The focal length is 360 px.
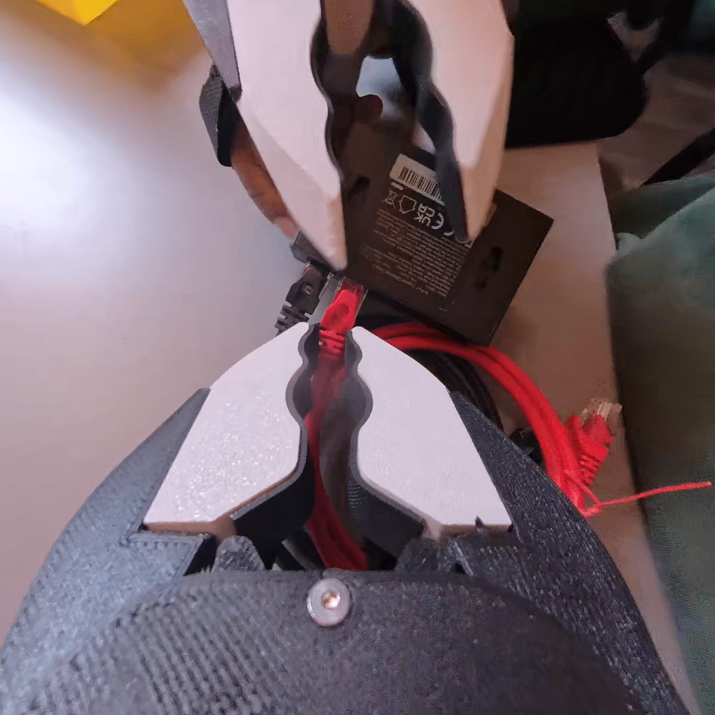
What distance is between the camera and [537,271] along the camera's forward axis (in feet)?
0.72

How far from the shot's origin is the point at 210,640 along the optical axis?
4.5 centimetres

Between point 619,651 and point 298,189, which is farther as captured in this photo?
point 298,189

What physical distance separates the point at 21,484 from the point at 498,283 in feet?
0.65

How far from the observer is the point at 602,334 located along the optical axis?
0.710 ft

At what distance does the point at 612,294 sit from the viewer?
0.732 ft

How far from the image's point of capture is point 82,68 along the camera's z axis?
19.1 centimetres

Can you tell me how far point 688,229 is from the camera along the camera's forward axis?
0.20 m

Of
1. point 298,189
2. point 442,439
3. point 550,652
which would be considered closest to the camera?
point 550,652

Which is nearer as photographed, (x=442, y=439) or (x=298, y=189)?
(x=442, y=439)

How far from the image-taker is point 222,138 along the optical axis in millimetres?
127

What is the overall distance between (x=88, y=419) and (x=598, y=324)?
26.3 centimetres

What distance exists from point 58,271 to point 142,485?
0.479 feet

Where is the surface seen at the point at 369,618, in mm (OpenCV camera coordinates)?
(1, 35, 49)

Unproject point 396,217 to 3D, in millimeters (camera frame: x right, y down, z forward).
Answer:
(13, -51, 133)

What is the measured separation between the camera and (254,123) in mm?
102

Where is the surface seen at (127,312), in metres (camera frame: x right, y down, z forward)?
(-0.106, -0.021, 0.158)

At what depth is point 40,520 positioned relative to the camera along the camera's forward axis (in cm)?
12.7

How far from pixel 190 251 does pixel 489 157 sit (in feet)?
0.45

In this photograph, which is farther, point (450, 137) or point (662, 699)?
point (450, 137)

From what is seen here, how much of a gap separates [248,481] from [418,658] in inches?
1.57

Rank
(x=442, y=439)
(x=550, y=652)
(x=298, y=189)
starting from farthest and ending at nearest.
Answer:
1. (x=298, y=189)
2. (x=442, y=439)
3. (x=550, y=652)

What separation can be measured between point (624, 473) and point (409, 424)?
166 mm
